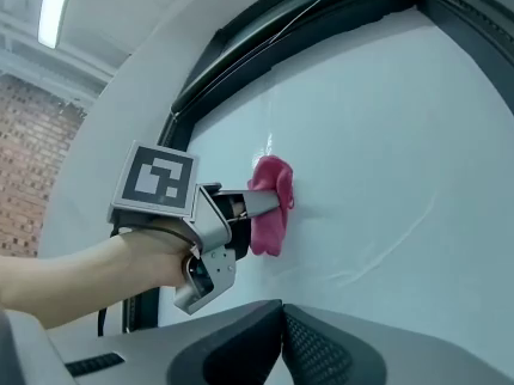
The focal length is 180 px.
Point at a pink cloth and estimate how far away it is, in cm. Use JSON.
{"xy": [271, 175], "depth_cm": 24.7}
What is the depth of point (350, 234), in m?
0.212
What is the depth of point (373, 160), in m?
0.218
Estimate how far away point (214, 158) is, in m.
0.459
